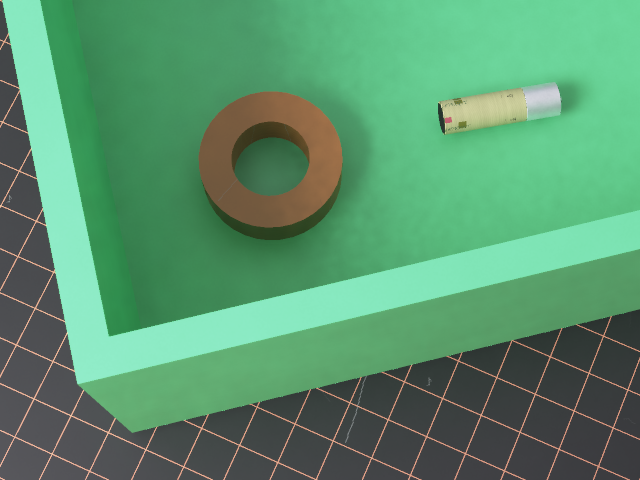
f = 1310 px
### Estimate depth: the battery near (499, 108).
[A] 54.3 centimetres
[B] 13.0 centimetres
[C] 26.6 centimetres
[A]

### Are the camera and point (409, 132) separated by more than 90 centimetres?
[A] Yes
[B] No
[B]

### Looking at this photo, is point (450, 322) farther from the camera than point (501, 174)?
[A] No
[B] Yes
[A]

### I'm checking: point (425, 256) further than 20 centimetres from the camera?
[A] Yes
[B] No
[A]

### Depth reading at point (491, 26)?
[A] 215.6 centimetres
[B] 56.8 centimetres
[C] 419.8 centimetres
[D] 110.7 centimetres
[B]

